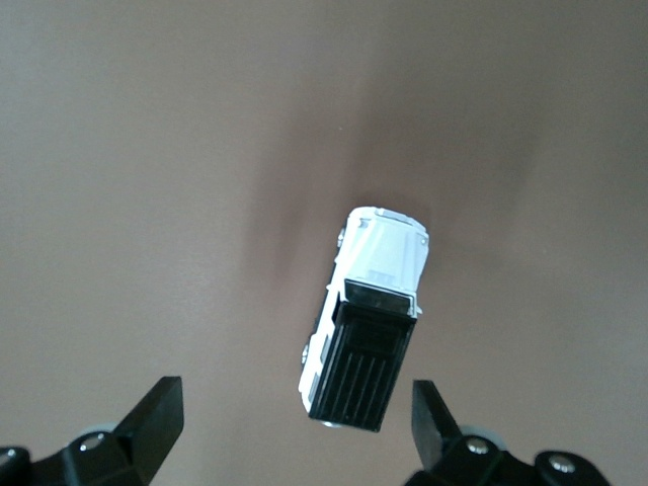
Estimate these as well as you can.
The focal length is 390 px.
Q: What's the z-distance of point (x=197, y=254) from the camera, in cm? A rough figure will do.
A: 25 cm
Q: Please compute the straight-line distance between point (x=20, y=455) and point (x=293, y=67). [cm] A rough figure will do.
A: 22 cm
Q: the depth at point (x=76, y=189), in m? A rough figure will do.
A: 0.24 m
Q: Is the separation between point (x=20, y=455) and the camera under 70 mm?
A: no
